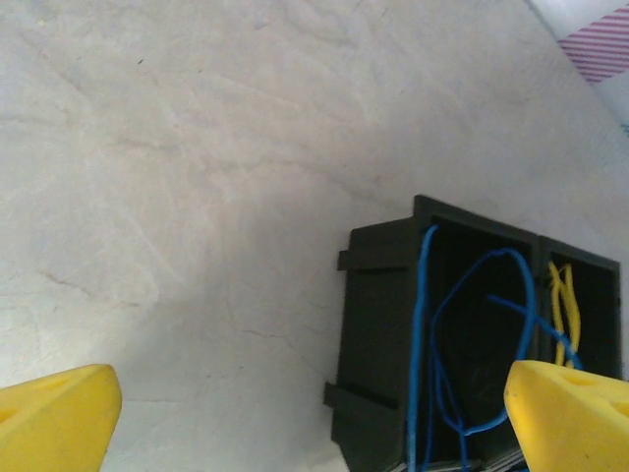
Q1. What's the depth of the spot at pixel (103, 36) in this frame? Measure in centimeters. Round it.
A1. Depth: 22 centimeters.

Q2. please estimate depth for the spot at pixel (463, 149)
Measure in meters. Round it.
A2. I'd say 0.36 meters.

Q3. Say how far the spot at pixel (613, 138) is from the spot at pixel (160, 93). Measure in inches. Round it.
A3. Looks like 24 inches.

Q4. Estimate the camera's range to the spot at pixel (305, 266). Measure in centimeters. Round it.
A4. 26 centimeters or so.

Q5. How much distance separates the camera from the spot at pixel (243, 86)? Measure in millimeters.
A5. 255 millimeters, roughly.

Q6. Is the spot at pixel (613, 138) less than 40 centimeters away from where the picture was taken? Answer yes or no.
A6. no

